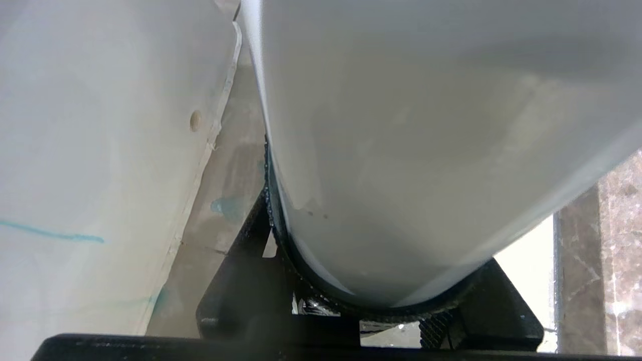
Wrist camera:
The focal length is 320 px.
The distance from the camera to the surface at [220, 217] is 28.0 cm.
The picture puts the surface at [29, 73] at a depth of 14.2 cm.
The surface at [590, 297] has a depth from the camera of 22.2 cm.
